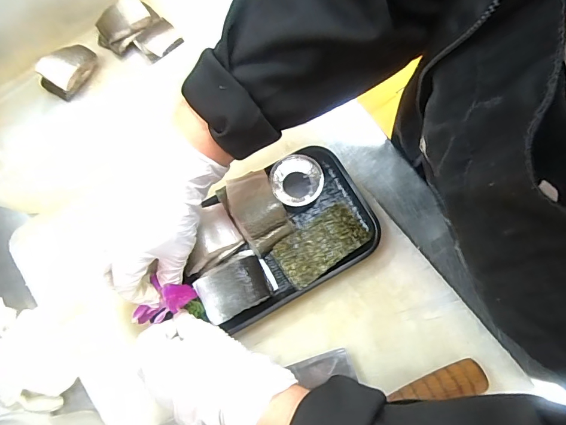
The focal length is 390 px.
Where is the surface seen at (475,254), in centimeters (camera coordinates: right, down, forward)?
(10.5, 2.3, 21.0)

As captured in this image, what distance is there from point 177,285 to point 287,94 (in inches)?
7.59

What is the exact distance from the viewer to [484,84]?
0.195m

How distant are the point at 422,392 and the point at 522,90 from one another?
0.275m

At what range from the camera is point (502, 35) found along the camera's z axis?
0.609ft

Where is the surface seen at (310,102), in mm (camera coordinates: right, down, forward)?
(22, -85, 299)

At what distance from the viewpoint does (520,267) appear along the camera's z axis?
0.188 meters

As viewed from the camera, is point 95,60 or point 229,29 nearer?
point 229,29

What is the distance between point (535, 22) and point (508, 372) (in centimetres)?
32.3

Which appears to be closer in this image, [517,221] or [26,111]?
[517,221]

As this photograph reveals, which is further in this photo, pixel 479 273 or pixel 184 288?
pixel 184 288

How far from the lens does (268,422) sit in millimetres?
247

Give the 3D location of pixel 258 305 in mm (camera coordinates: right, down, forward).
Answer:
(-24, 89, 367)

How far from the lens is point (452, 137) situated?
0.205 metres

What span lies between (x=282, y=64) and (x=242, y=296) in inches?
8.07

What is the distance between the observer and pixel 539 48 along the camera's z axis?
16.5cm

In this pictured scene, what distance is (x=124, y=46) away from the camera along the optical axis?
496 millimetres

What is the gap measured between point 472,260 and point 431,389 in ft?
0.602

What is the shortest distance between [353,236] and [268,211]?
0.289 feet

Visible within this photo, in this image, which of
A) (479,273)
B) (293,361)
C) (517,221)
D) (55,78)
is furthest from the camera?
(55,78)

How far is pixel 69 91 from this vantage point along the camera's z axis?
47.9 cm

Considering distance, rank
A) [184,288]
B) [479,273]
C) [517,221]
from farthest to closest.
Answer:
[184,288]
[479,273]
[517,221]

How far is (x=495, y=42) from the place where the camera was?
189mm
